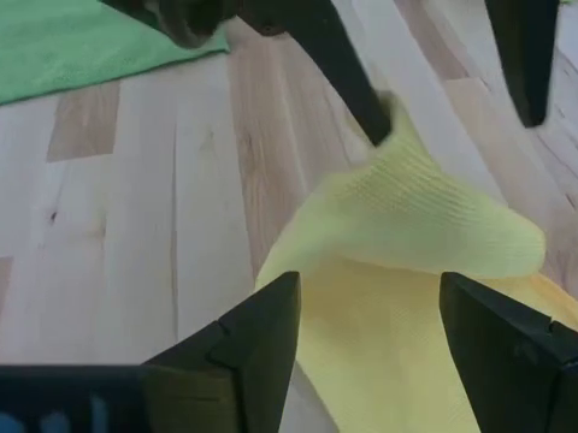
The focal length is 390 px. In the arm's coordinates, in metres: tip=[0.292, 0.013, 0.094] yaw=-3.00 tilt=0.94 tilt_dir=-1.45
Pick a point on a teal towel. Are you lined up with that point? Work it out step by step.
Teal towel: pixel (31, 47)
Going straight down, the gripper lands at: (347, 364)
Error right in the image ≈ -0.271 m
Error up in the image ≈ 0.264 m
Image right, in the arm's axes = (cos(yaw), sin(yaw)) = (cos(-3.00), sin(-3.00)) = (-0.990, -0.141)
Image up, in the arm's axes = (-sin(yaw), cos(yaw)) = (0.141, -0.990)
Move = error right · image right + error up · image up = -0.271 · (-0.990, -0.141) + 0.264 · (0.141, -0.990) = (0.306, -0.223) m
Goal = tip + move = (0.292, 0.013) + (0.306, -0.223) = (0.598, -0.210) m
Length of the move = √(0.306² + (-0.223)²) = 0.379 m
Lined up (within 0.02 m)? 0.379 ≥ 0.02, so no
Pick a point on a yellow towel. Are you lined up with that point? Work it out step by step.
Yellow towel: pixel (393, 224)
Going straight down, the gripper lands at: (347, 364)
Error right in the image ≈ 0.010 m
Error up in the image ≈ 0.026 m
Image right, in the arm's axes = (cos(yaw), sin(yaw)) = (cos(-3.00), sin(-3.00)) = (-0.990, -0.141)
Image up, in the arm's axes = (-sin(yaw), cos(yaw)) = (0.141, -0.990)
Move = error right · image right + error up · image up = 0.010 · (-0.990, -0.141) + 0.026 · (0.141, -0.990) = (-0.006, -0.027) m
Goal = tip + move = (0.292, 0.013) + (-0.006, -0.027) = (0.286, -0.014) m
Length of the move = √((-0.006)² + (-0.027)²) = 0.028 m
Lined up (within 0.02 m)? 0.028 ≥ 0.02, so no
